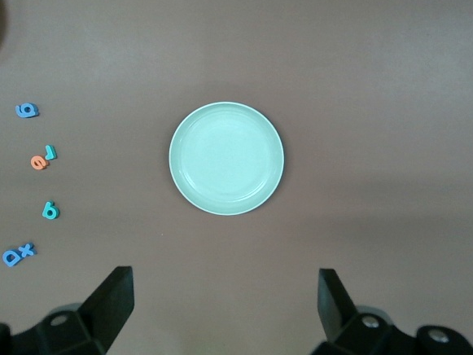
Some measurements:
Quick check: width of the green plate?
I'd estimate 19.8 cm.
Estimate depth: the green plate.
About 56.2 cm.
